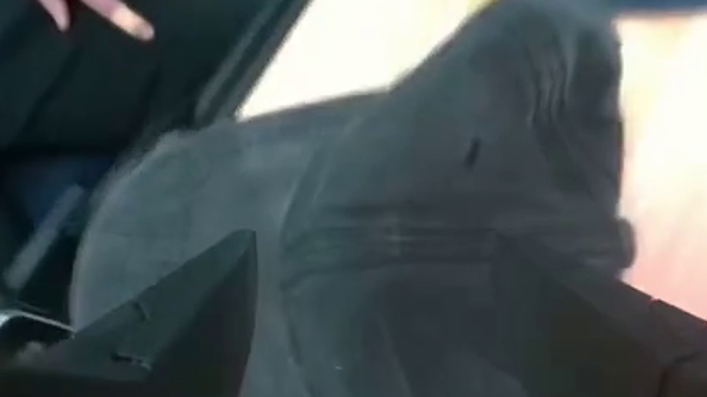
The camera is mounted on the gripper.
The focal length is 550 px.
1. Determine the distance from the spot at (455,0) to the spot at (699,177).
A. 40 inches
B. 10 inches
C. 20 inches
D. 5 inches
D
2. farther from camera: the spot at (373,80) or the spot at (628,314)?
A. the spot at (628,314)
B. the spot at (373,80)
B
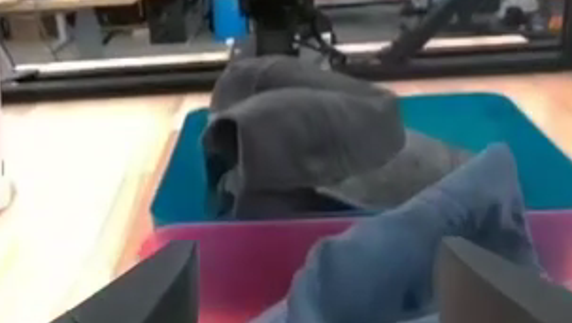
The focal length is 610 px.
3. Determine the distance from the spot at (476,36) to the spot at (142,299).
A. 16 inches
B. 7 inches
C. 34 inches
C
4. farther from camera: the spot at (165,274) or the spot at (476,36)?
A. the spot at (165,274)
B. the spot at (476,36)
B
